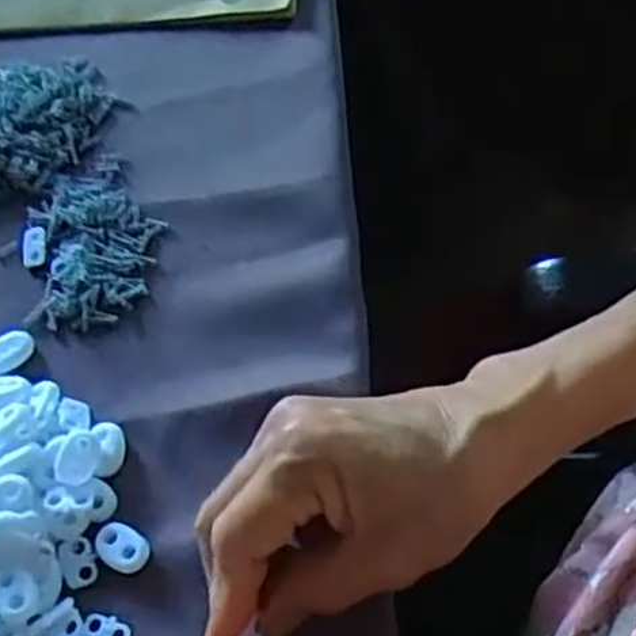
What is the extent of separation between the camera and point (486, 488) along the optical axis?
286 mm

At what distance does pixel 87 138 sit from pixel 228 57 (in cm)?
8.5

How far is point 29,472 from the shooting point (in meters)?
0.351

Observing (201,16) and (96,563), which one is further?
(201,16)

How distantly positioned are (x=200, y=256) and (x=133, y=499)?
0.117m

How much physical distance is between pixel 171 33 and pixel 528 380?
29.8cm

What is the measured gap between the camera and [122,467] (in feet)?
1.168

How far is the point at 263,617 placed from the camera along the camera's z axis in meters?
0.300

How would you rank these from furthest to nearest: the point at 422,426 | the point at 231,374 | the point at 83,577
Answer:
the point at 231,374, the point at 83,577, the point at 422,426

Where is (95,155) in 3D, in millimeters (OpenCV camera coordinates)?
(-108, -79, 451)

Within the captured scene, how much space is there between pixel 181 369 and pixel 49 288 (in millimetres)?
78

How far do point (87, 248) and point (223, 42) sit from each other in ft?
0.473

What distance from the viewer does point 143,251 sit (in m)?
0.416

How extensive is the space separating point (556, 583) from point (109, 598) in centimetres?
18.3

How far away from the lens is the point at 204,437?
36.1 cm

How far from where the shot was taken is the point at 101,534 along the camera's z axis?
1.121 feet

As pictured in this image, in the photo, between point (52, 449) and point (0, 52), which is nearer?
point (52, 449)

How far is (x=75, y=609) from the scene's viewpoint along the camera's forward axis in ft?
1.082

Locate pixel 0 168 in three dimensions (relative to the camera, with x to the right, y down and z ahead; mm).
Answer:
(-151, -71, 445)

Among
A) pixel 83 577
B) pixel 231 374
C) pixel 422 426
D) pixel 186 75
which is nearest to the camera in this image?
pixel 422 426

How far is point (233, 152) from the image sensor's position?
0.440m

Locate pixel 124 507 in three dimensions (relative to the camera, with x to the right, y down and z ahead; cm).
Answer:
(-7.5, 7.4, 35.1)
